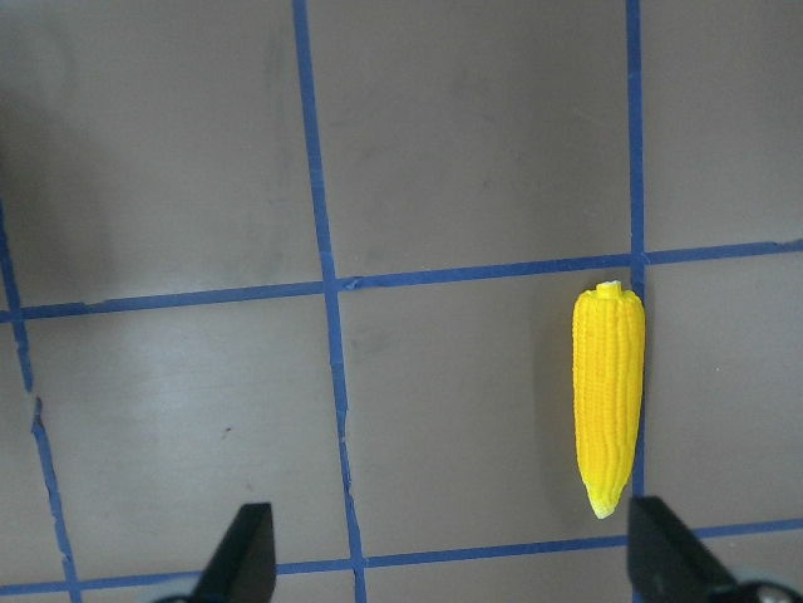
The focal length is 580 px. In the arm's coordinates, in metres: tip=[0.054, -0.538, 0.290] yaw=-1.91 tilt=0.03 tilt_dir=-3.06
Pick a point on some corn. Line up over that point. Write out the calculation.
Corn: at (609, 313)
Spot straight below the gripper: (418, 328)
Error right in the picture ≈ 0.134 m
Error up in the picture ≈ 0.015 m
Picture right, in the arm's axes = (cos(yaw), sin(yaw)) = (cos(-1.91), sin(-1.91)) = (-0.333, -0.943)
Picture up, in the arm's axes = (-sin(yaw), cos(yaw)) = (0.943, -0.333)
Move = error right × picture right + error up × picture up = 0.134 × (-0.333, -0.943) + 0.015 × (0.943, -0.333) = (-0.030, -0.131) m
New position = tip + move = (0.054, -0.538) + (-0.030, -0.131) = (0.024, -0.669) m
Distance to move = √((-0.030)² + (-0.131)²) = 0.134 m
Lined up already (within 0.02 m)? 0.134 ≥ 0.02, so no
